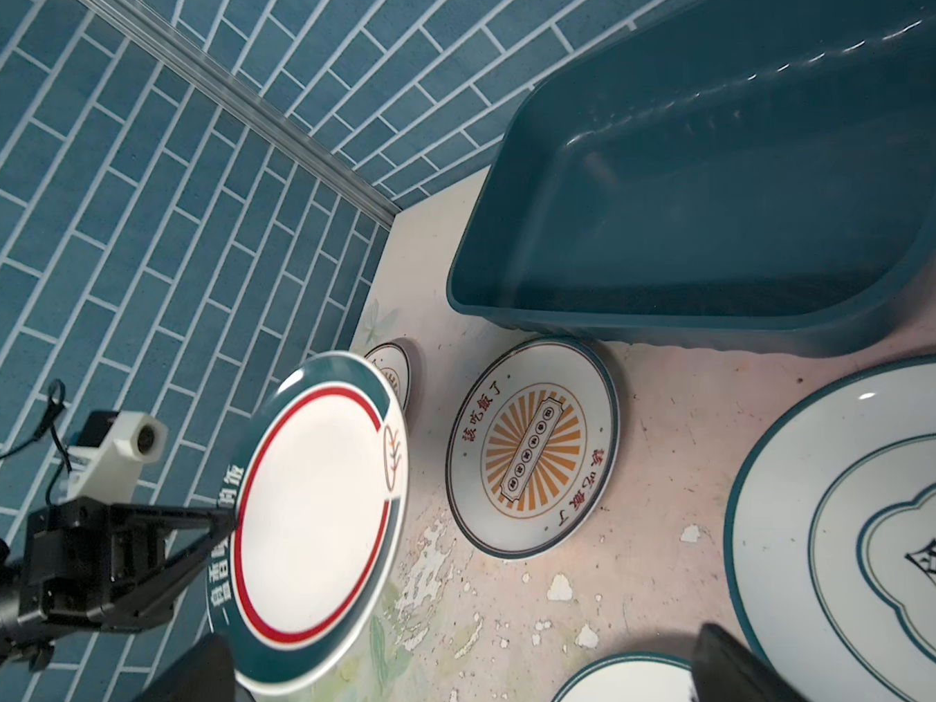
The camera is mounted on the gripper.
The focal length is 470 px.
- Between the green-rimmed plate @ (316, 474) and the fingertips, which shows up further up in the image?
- In the image, the green-rimmed plate @ (316, 474) appears further up.
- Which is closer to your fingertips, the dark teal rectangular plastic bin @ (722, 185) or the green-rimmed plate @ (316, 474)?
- The green-rimmed plate sits closer.
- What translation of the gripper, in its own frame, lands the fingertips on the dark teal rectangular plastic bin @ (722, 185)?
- It's 20.7 cm right, 5.5 cm up and 31.5 cm forward in the gripper's frame.
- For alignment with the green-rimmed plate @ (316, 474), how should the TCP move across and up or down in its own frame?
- The in-plane displacement from the gripper axis to the green-rimmed plate @ (316, 474) amounts to 8.3 cm left and 9.1 cm down.
